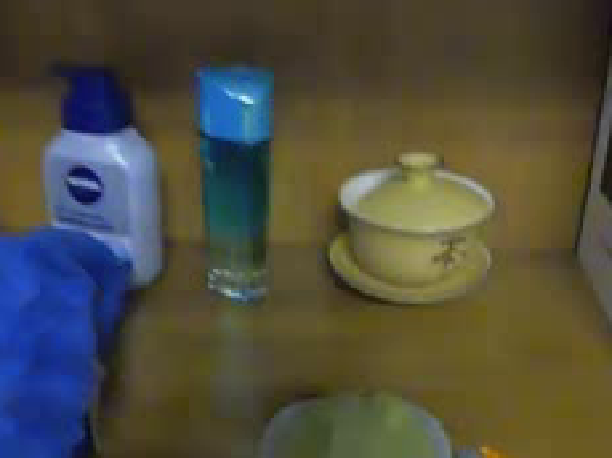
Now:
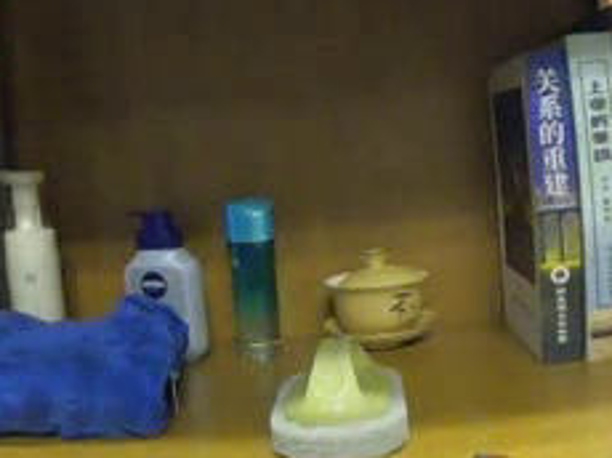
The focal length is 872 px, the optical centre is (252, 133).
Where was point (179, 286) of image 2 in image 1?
[122, 187]
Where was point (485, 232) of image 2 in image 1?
[578, 137]
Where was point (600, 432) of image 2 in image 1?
out of view
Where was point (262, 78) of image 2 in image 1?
out of view
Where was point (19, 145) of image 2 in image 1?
out of view
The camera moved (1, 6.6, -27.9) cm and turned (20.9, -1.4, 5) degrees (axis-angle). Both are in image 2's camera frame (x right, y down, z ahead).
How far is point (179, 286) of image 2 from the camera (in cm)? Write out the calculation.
In image 1: (122, 187)
Lens distortion: too large to triangulate
Estimated depth ≈ 70.7 cm
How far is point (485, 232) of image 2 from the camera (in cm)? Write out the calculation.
In image 1: (578, 137)
Lens distortion: too large to triangulate
Estimated depth ≈ 76.1 cm
